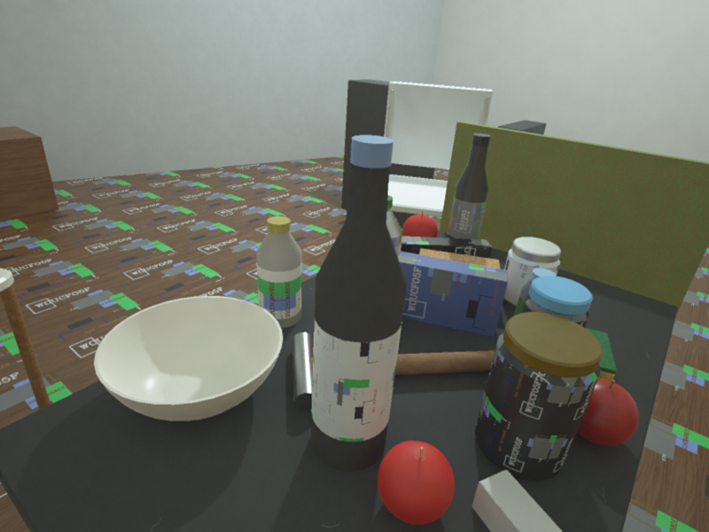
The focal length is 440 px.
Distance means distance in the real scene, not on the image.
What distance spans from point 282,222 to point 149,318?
0.646 ft

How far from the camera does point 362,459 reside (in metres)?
0.415

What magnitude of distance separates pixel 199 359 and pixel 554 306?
40.6 cm

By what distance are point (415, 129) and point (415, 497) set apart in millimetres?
1741

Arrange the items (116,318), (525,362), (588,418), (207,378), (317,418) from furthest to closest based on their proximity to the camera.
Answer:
1. (116,318)
2. (207,378)
3. (588,418)
4. (317,418)
5. (525,362)

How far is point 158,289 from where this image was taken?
1.876m

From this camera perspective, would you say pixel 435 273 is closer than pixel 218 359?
No

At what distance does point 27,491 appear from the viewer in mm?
381

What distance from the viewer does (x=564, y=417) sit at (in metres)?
0.382

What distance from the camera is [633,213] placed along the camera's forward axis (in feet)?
2.820

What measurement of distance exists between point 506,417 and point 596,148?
2.215 ft

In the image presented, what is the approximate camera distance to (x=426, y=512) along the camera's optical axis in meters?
0.350

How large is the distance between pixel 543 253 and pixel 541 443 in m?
0.346

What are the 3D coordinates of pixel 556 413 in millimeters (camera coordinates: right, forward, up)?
(172, 380, -126)

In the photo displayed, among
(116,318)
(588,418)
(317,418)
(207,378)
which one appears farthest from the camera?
(116,318)

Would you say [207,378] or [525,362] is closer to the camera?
[525,362]

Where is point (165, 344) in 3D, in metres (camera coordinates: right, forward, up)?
(-0.228, 0.535, -0.095)

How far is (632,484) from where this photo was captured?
16.85 inches

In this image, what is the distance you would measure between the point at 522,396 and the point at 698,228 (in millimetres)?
659

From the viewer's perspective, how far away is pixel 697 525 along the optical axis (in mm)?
1069

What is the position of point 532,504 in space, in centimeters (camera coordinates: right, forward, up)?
(14.6, 36.3, -19.6)

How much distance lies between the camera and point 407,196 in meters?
1.739
